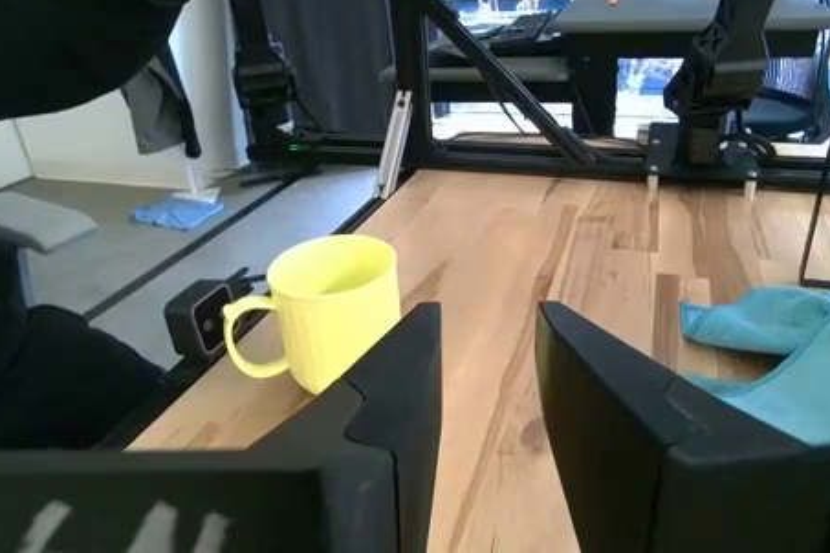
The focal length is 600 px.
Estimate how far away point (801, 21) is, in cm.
91.8
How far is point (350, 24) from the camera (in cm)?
295.4
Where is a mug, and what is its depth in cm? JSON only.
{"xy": [332, 297], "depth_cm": 36.2}
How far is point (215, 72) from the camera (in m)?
3.045
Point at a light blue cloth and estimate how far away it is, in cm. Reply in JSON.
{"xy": [178, 213], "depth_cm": 279.0}
